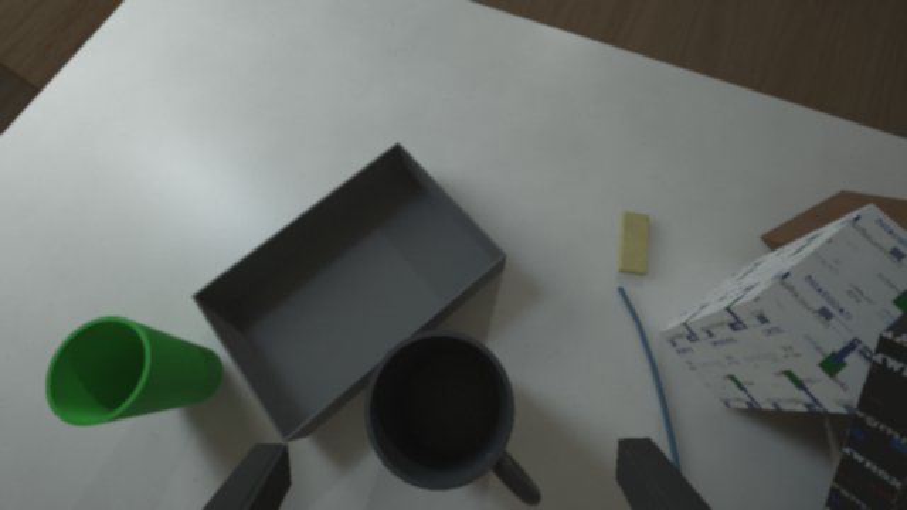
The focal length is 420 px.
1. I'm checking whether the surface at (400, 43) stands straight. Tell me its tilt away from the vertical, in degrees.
90
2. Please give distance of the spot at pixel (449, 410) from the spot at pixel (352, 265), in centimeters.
14.5
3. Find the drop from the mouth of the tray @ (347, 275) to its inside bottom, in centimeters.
3.9
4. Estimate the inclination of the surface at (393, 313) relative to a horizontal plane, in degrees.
0
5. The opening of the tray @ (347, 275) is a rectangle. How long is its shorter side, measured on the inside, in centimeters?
13.1
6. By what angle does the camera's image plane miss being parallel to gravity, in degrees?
71
